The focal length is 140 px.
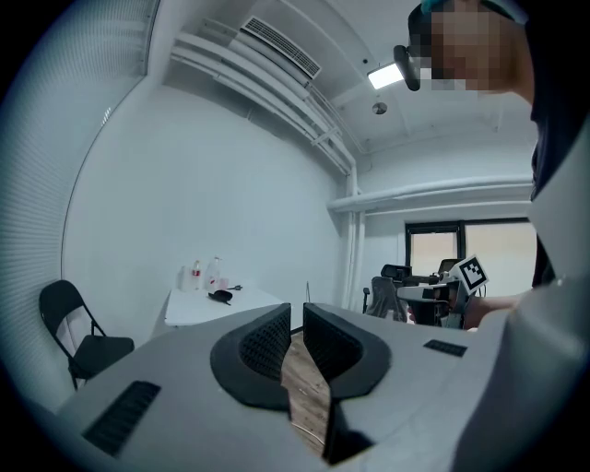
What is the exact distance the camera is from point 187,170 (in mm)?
1006

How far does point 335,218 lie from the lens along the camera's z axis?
103.16 inches

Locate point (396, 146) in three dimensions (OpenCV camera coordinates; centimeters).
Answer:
(186.0, -165.7, 198.2)

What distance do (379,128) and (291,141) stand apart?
1.657 m

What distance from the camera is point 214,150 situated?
117.1 cm

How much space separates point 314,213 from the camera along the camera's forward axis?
221.3 centimetres

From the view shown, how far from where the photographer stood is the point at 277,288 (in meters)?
1.636

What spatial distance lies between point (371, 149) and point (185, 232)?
10.536 feet

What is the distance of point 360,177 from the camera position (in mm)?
2384

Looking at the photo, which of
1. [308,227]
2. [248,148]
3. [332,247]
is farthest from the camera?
[332,247]

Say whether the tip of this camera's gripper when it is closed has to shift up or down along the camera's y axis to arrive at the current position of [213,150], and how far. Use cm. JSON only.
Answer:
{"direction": "up", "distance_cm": 91.8}

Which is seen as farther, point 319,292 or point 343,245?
point 343,245

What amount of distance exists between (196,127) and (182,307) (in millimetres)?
1617

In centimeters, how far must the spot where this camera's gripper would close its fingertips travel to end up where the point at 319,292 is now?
231.3

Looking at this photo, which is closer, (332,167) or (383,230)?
(383,230)

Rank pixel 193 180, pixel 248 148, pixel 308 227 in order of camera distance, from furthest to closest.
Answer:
pixel 308 227 → pixel 248 148 → pixel 193 180

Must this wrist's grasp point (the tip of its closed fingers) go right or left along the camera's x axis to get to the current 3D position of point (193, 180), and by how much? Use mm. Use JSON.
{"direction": "left", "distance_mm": 950}

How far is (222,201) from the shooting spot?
4.075 feet

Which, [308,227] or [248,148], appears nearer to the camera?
[248,148]

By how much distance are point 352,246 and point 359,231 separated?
0.279 m

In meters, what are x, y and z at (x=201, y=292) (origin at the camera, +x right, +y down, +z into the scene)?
(-0.784, 0.475, 0.967)

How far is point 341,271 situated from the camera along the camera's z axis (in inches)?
98.79

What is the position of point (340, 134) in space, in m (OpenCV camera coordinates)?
(0.702, -1.615, 1.874)

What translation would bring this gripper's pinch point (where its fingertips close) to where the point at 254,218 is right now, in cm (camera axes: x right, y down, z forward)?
(-46.6, -24.3, 137.3)

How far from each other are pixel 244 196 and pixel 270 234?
1.702 ft

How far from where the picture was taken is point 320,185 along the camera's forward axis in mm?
2360

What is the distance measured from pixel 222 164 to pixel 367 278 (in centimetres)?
258.8
